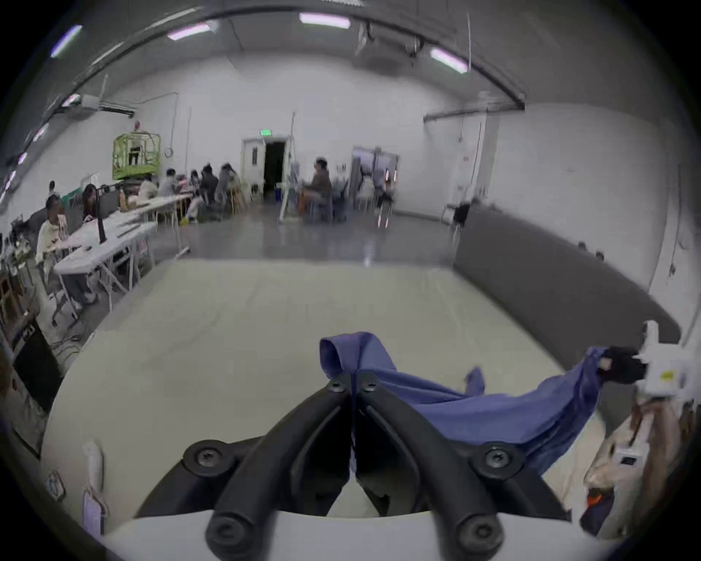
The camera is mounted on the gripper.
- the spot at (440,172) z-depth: 6.694 metres
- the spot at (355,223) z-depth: 4.858 metres
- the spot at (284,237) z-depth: 3.163 metres
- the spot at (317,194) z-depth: 3.672 metres
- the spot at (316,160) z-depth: 3.537 metres
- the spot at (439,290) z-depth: 1.095 metres
